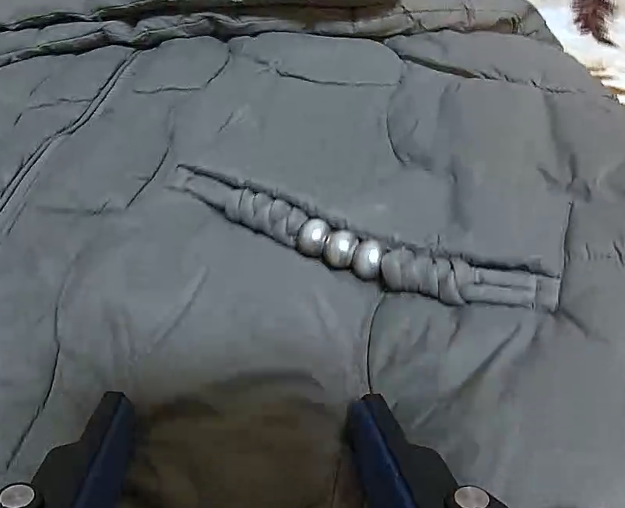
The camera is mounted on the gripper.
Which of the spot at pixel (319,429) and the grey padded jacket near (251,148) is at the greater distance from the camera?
The grey padded jacket near (251,148).
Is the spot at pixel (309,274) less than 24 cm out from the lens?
Yes.
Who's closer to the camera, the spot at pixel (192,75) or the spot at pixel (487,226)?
The spot at pixel (487,226).
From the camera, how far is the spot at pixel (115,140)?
19.0 cm.
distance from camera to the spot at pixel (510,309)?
12.4 cm.
